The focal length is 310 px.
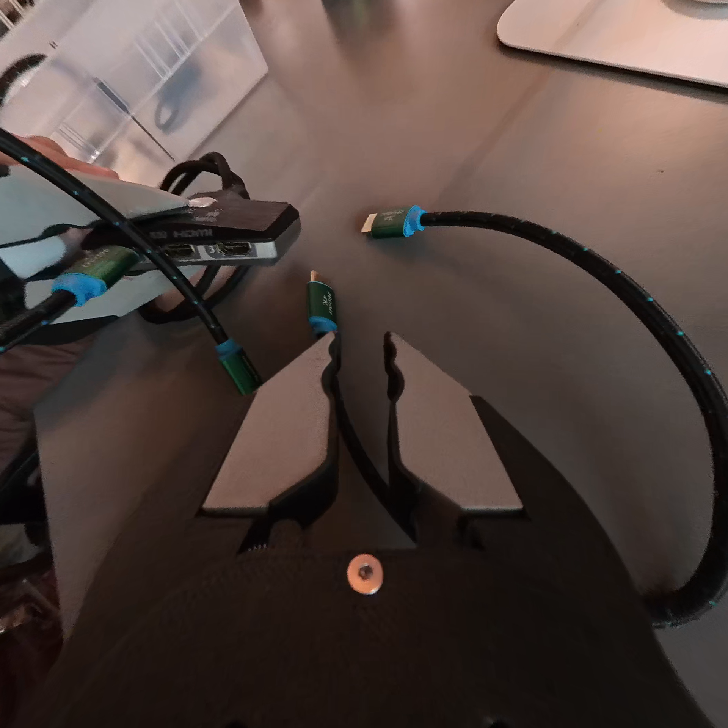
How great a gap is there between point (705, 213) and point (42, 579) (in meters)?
0.543

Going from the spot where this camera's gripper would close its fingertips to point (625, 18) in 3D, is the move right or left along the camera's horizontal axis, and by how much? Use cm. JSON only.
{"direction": "right", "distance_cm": 15.2}

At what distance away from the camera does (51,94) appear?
0.229m

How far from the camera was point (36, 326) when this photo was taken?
10.4 cm

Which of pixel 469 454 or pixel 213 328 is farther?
pixel 213 328

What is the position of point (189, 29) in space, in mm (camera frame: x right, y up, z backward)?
(-145, 278, -254)

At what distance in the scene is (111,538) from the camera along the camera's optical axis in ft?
0.627

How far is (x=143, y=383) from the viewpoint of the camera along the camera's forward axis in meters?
0.227

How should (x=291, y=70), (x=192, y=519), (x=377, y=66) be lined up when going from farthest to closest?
1. (x=291, y=70)
2. (x=377, y=66)
3. (x=192, y=519)

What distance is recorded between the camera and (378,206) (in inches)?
7.99

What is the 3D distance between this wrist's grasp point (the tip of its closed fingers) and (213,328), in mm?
77

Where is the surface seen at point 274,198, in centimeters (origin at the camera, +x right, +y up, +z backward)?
(-7.1, 13.2, -24.3)

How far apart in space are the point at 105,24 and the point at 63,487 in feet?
1.112

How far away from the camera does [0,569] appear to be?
0.312m

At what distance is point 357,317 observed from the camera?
0.180m

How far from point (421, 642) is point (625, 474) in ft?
0.382

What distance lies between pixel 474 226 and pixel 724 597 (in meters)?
0.164

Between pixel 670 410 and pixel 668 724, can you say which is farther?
pixel 670 410

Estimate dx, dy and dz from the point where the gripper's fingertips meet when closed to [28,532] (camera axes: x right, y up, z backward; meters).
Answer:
(-1.313, -0.676, -1.043)

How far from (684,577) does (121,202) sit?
260 millimetres

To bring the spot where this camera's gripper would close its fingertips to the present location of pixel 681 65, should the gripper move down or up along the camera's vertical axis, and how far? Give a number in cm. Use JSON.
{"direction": "up", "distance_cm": 13.8}

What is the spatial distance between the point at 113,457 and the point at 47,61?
28.4cm

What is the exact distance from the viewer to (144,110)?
10.61 inches

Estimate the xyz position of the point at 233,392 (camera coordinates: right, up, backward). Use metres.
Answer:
(-0.083, -0.018, -0.195)

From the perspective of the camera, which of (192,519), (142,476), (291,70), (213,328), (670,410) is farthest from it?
(291,70)

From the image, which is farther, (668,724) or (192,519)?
(192,519)

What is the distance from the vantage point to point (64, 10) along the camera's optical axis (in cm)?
32.4
